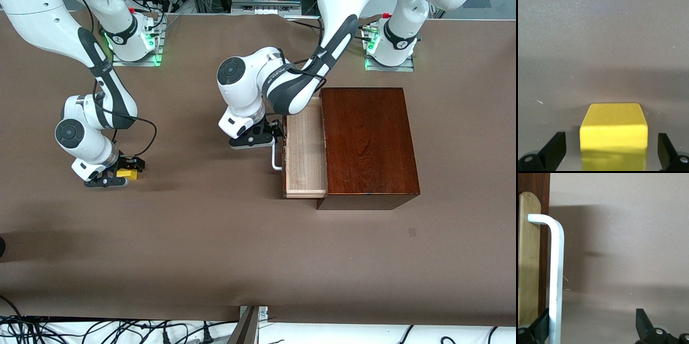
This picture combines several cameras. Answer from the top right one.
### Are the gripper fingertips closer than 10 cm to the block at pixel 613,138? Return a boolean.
true

